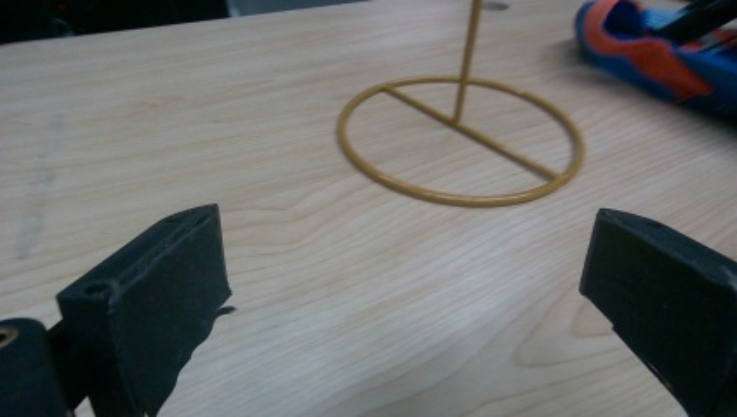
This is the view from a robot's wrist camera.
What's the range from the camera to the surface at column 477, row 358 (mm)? Approximately 137 mm.
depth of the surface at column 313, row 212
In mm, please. About 195 mm.
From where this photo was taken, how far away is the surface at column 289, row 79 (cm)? The surface at column 289, row 79 sits about 31.9 cm away.
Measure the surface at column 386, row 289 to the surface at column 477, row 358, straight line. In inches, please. Straight line: 1.7 in.
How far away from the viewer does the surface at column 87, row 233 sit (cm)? The camera is 18.4 cm from the surface at column 87, row 233.
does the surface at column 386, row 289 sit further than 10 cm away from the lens Yes
